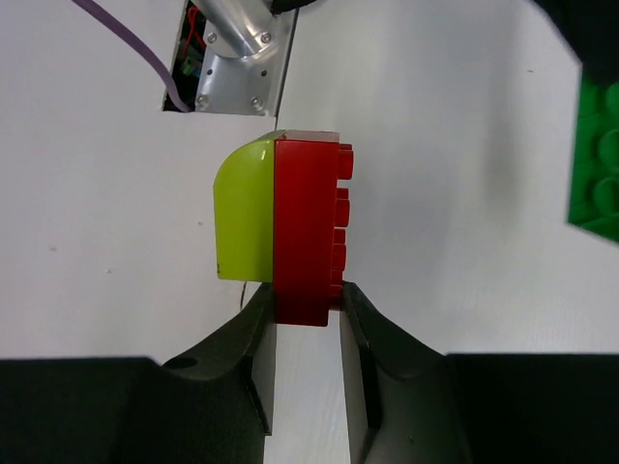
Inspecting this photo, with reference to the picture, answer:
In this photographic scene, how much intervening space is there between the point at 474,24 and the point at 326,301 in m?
0.300

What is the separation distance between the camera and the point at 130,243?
0.384 meters

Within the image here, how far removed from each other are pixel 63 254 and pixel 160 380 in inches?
17.69

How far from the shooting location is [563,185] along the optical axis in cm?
28.2

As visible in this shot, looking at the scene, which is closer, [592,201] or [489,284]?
[592,201]

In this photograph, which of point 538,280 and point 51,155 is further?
point 51,155

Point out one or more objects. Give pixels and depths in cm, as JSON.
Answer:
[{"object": "yellow-green brick", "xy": [245, 208], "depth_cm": 12.0}, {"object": "red brick", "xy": [308, 232], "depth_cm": 12.0}]

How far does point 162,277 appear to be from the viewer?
36.9cm

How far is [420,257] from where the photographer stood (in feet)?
1.002

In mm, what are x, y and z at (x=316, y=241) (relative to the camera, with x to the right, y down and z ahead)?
(0, 1, 121)

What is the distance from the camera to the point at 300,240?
12.1 cm

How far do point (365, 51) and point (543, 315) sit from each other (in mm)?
262

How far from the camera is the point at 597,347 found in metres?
0.264

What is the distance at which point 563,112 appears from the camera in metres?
0.287

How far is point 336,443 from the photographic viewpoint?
308 mm

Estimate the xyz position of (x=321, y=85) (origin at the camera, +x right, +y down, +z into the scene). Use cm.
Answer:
(0.5, -13.8, 34.7)

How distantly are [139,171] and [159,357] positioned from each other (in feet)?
0.615

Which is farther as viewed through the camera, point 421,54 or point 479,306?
point 421,54
